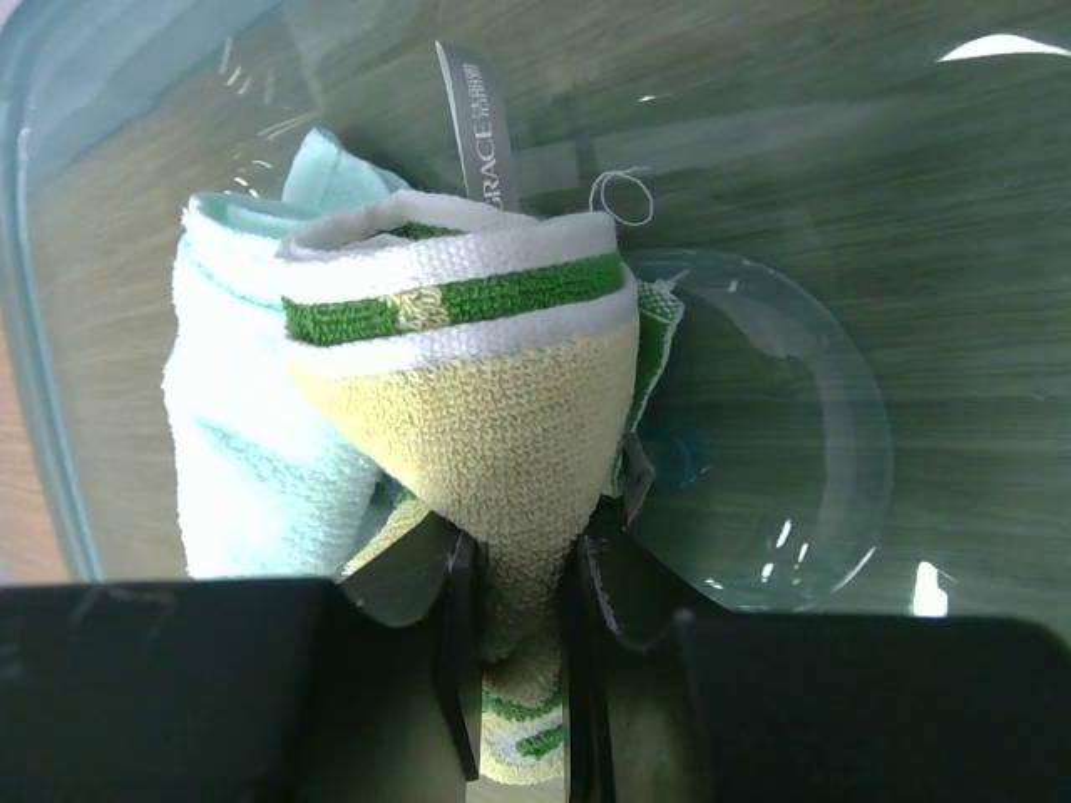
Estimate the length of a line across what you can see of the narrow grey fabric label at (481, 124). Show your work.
True span ≈ 1.3 cm
Edge pixels: (455, 130), (506, 120)
Span in the image = √((506 - 455)² + (130 - 120)²) = 52 px
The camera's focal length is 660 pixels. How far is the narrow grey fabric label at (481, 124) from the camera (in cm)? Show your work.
Distance from the camera = focal length · true span / span in the image = 660 · 1.3 / 52 = 16.5 cm
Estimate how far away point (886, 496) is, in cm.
13.8
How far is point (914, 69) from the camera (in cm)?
11.8
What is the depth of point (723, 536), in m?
0.165
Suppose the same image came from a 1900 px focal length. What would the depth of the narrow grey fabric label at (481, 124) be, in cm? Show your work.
Distance from the camera = focal length · true span / span in the image = 1900 · 1.3 / 52 = 47.5 cm
